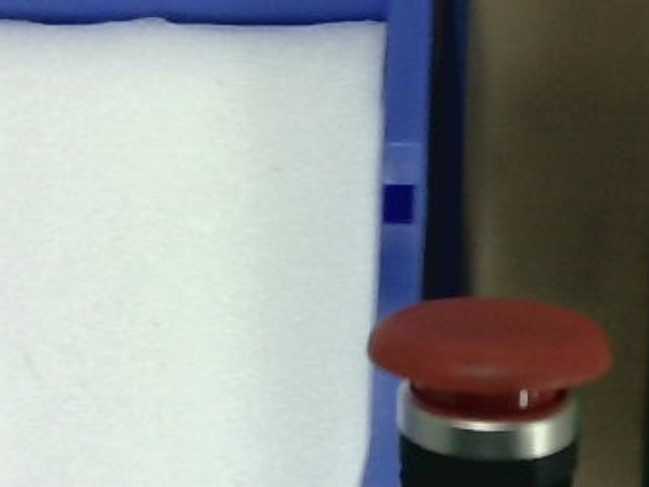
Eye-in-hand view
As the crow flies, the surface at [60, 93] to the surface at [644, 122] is 23 centimeters.
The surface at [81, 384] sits 36 centimeters from the camera.
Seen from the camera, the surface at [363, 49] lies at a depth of 33 centimeters.
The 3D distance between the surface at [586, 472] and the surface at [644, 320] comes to 7 centimeters.
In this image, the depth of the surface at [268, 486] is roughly 36 centimeters.
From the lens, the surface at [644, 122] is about 35 centimeters away.
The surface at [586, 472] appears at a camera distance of 38 centimeters.
